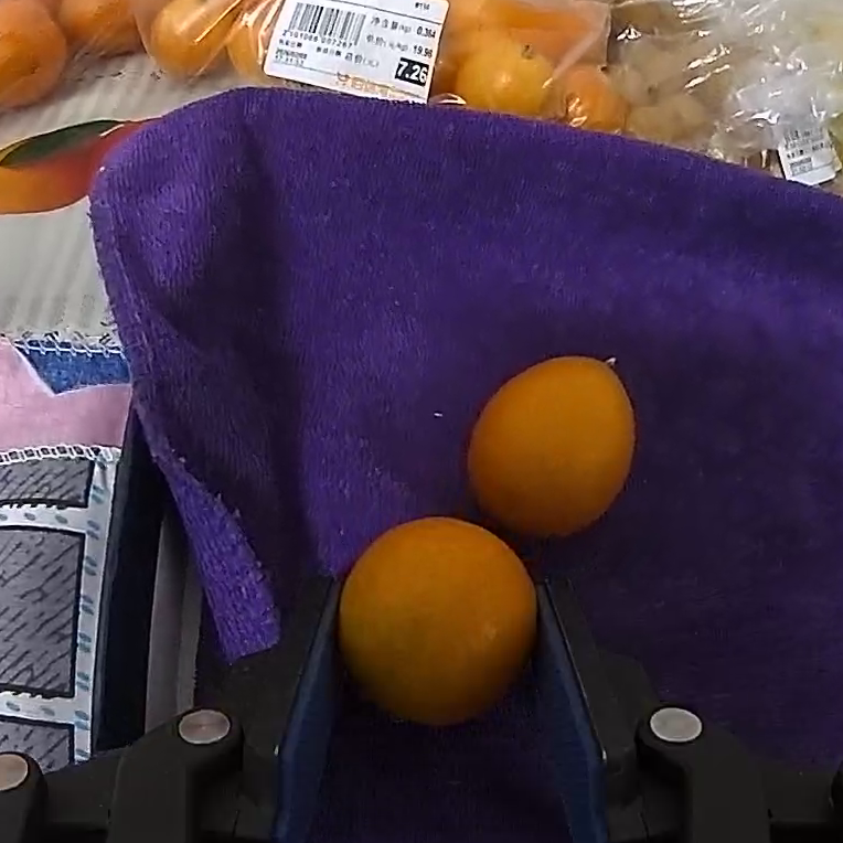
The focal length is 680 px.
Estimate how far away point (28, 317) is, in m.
0.15
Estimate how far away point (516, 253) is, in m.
0.17
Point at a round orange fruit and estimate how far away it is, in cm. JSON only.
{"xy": [438, 659], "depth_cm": 9.7}
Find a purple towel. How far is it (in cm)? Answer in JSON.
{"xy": [670, 278], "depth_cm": 18.1}
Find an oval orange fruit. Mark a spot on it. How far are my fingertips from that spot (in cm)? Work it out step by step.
Where the fingertips would meet: pixel (435, 603), depth ≈ 13.1 cm
Oval orange fruit: pixel (551, 446), depth ≈ 12.2 cm
Ahead = object depth - fingertip depth = 12.2 - 13.1 = -0.9 cm
Right of the fingertips ≈ 2.1 cm
Down from the fingertips ≈ -3.1 cm
Total distance = sqrt(ahead^2 + right^2 + down^2) = sqrt((-0.9)^2 + 2.1^2 + (-3.1)^2) = 3.9 cm
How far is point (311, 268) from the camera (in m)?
0.15
